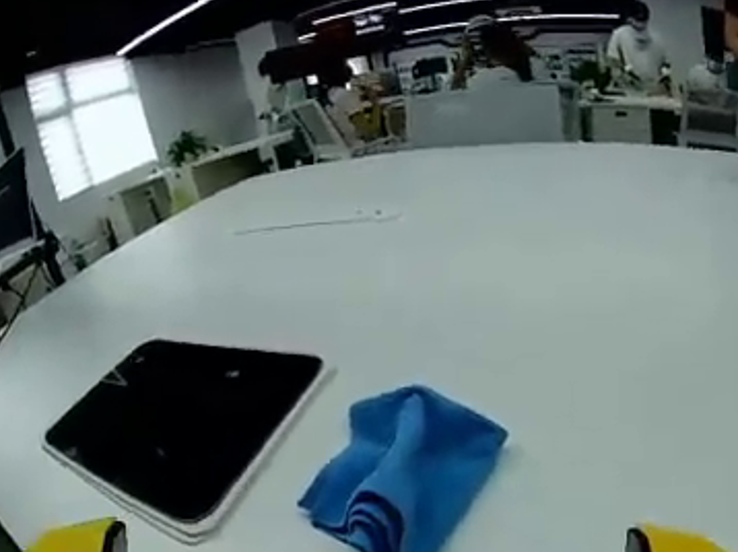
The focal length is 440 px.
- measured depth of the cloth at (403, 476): 17 cm
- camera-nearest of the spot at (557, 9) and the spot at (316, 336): the spot at (316, 336)
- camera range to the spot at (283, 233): 67 cm
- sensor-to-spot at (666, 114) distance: 233 cm
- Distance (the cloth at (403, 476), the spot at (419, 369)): 12 cm
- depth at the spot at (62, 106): 381 cm
